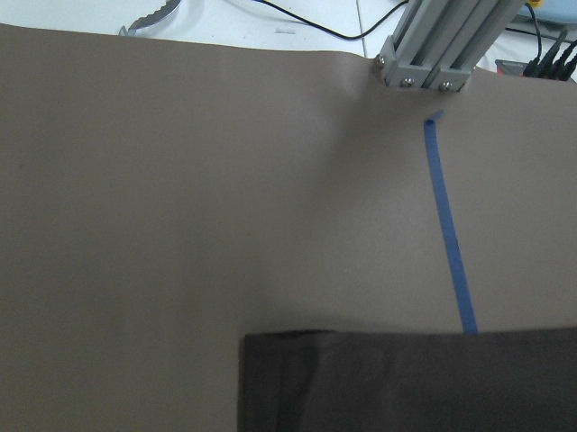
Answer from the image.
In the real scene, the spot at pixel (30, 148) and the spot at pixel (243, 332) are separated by eighteen centimetres, point to point.
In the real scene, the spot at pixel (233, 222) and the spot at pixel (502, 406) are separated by twenty centimetres, point to point.
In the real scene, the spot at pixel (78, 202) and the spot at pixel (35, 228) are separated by three centimetres, point to point.
